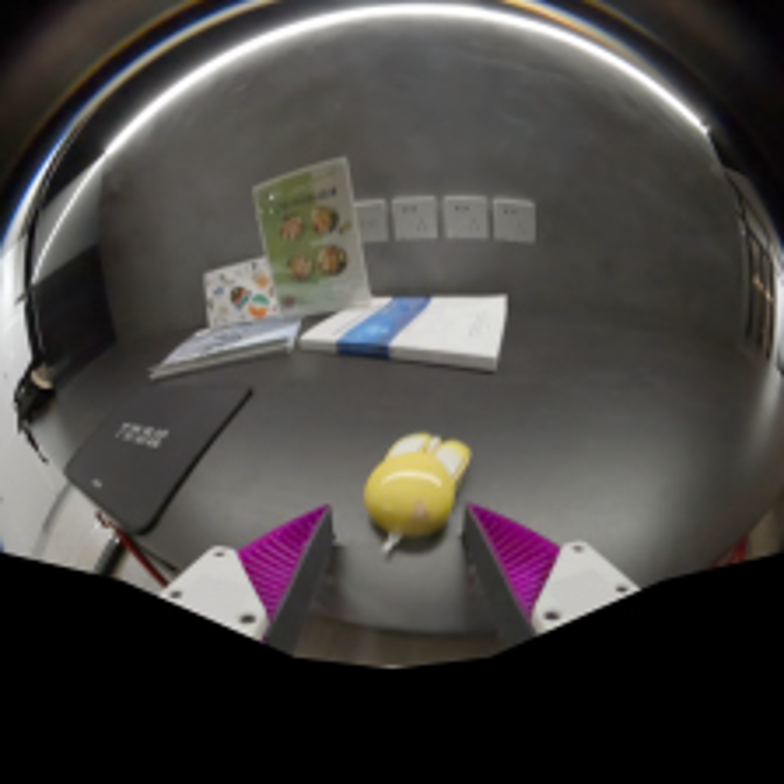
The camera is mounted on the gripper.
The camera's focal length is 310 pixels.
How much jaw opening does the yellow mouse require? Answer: Somewhere near 5.1 centimetres.
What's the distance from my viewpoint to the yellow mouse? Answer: Estimated at 17.8 centimetres.
